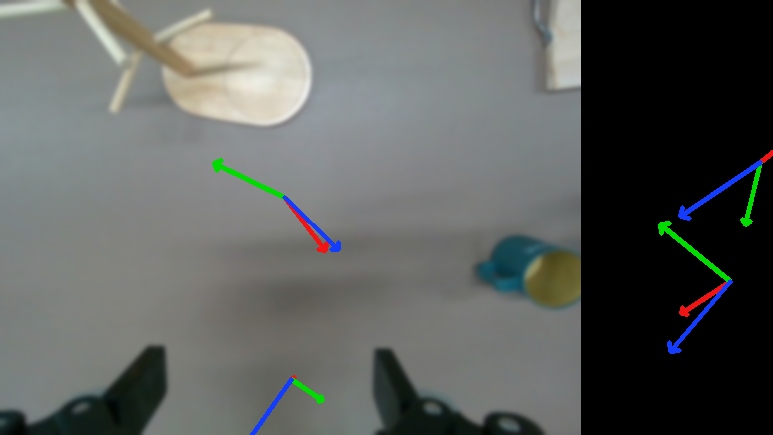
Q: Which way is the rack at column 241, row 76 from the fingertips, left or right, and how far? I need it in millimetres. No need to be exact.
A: Left 64 millimetres
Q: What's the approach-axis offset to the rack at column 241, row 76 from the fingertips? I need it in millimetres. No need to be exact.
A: 363 millimetres
